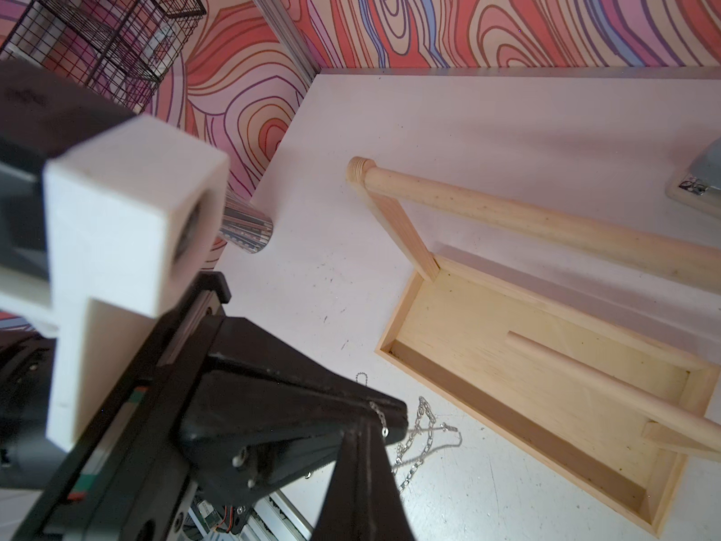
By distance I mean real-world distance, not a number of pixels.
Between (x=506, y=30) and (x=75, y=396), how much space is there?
0.628 metres

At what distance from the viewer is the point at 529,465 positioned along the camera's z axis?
1.080 ft

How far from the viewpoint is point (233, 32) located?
2.021 feet

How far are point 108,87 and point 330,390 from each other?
622mm

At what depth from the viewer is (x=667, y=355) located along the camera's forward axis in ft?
0.944

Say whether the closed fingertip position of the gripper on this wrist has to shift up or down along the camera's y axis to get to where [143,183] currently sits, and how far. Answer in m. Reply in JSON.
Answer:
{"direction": "up", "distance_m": 0.065}

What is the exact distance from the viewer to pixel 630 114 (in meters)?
0.394

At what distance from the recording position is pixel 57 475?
8.3 cm

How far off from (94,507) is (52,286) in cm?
5.3

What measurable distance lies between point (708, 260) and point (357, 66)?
2.397 ft

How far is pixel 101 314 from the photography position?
0.238 feet

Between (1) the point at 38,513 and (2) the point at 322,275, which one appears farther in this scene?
(2) the point at 322,275

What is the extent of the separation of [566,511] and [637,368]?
0.155 metres

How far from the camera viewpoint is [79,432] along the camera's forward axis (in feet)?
0.291

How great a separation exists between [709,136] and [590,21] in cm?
20.5

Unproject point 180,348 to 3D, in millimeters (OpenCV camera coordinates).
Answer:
(-69, 28, 117)

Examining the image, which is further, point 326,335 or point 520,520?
point 326,335

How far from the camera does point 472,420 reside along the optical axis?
14.44 inches

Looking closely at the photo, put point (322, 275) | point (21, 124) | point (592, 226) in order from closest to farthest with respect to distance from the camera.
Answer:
point (21, 124), point (592, 226), point (322, 275)

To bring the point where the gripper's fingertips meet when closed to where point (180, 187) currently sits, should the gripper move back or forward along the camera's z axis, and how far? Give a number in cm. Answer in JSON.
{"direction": "back", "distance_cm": 3.5}

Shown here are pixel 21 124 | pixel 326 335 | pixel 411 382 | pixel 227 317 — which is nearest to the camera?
pixel 21 124

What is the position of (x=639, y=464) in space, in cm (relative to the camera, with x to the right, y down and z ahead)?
(27.1, 17.5, 29.0)

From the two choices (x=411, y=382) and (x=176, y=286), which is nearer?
(x=176, y=286)

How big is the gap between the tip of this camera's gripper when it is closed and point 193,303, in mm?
94

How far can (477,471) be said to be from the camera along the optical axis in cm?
34.9

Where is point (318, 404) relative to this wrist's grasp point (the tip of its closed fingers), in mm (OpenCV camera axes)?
(-17, -5, 16)

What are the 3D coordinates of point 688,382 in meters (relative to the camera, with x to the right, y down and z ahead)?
(0.319, 0.102, 0.290)
